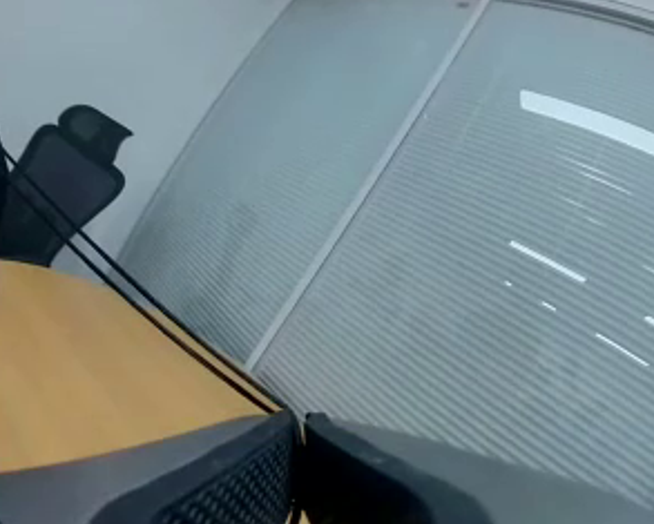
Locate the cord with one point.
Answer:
(150, 326)

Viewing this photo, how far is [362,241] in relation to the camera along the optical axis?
939mm

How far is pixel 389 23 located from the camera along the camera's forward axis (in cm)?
115.9

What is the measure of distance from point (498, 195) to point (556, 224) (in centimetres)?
15.8

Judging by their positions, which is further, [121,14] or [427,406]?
[121,14]

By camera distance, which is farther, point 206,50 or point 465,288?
point 206,50

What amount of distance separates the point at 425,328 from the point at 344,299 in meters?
0.231

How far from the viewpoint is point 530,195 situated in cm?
75.2

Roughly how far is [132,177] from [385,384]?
150.0 centimetres

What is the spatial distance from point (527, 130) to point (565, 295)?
1.459ft

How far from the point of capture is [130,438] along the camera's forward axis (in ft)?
1.464

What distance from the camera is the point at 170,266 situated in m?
1.325

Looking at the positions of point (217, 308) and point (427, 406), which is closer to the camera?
point (427, 406)

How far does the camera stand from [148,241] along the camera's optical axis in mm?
1466

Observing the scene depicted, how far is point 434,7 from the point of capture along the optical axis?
42.43 inches

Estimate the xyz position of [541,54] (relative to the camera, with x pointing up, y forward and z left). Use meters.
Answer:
(0.616, 0.823, -0.655)

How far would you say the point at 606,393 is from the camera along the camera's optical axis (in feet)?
1.828

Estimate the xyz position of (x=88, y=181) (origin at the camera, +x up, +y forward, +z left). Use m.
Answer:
(0.289, 1.040, 0.869)
